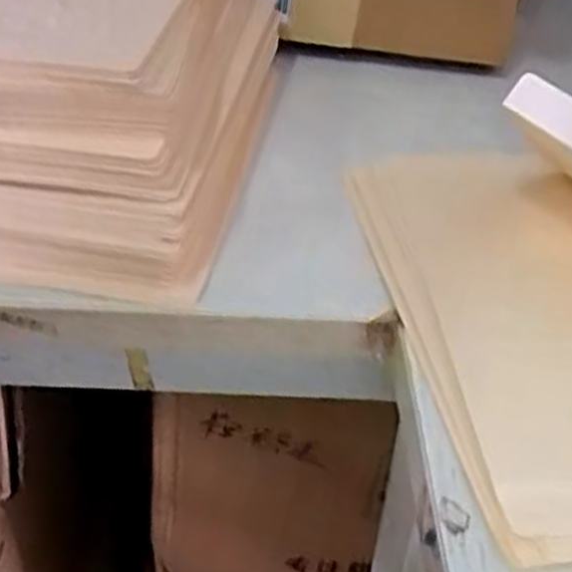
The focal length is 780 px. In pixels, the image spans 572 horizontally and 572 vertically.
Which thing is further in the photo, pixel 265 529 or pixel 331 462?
pixel 265 529

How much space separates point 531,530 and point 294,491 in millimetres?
355

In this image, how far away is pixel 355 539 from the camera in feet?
2.091

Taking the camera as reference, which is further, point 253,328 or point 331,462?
point 331,462

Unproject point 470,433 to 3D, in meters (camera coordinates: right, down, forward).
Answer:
(0.070, 0.056, 0.298)

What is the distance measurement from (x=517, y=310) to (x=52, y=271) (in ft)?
0.708

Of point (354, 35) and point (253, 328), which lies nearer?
point (253, 328)

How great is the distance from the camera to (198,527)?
644 millimetres

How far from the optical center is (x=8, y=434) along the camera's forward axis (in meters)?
0.530

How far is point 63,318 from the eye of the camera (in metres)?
0.352

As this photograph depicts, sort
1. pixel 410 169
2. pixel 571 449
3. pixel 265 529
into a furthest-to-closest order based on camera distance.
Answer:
pixel 265 529
pixel 410 169
pixel 571 449

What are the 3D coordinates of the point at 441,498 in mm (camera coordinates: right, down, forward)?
(56, 76, 284)

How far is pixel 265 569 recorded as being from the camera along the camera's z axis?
0.679 meters

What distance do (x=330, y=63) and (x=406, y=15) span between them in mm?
64

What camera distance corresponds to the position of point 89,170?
33.8 centimetres

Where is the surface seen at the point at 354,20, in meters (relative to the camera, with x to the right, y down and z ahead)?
(0.051, -0.197, 0.569)

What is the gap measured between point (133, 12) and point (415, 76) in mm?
252

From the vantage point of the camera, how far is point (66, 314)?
351mm

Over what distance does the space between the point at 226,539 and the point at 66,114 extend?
436 mm

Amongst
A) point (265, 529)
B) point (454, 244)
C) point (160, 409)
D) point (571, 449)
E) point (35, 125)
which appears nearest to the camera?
point (571, 449)

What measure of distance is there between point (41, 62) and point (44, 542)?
1.961 ft

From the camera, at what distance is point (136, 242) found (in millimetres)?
346

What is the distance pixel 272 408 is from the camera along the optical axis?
1.773 feet
